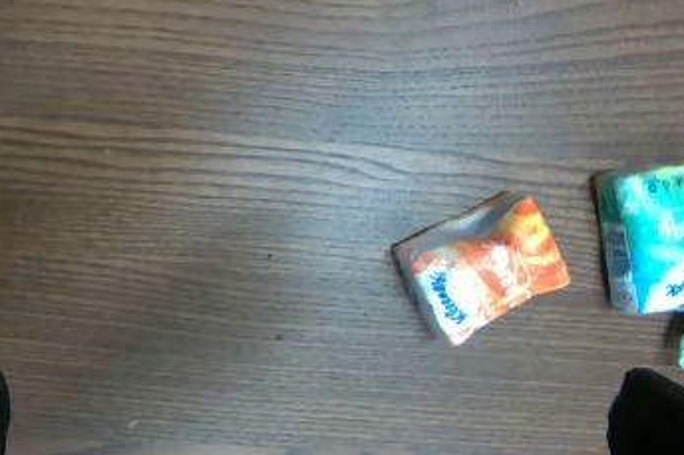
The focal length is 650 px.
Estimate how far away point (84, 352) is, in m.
0.329
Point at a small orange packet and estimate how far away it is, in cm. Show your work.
Location: (484, 261)
Endpoints: (413, 301), (550, 232)
Span in the image = sqrt((550 - 413)^2 + (301 - 232)^2) = 153 px
True span: about 7.7 cm
Distance = focal length * true span / span in the image = 650 * 7.7 / 153 = 32.7 cm
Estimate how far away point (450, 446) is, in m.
0.346
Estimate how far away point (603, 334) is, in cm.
35.7
